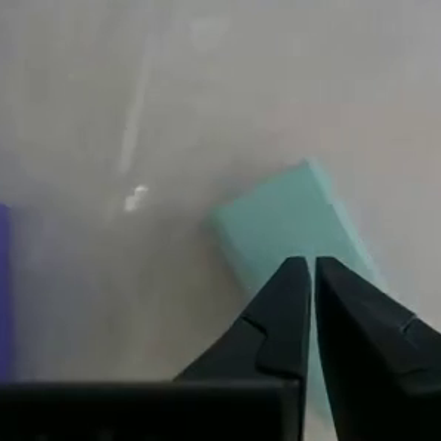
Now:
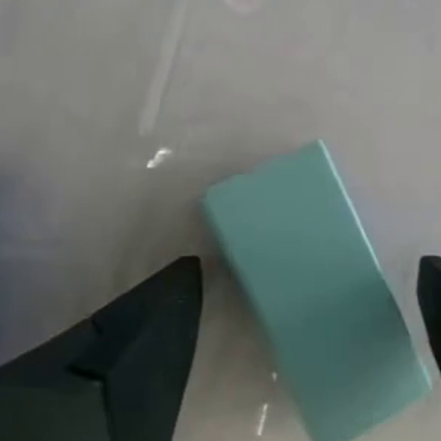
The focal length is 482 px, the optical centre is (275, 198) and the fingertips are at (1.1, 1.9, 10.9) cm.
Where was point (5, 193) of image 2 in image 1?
[31, 223]
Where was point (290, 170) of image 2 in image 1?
[286, 185]
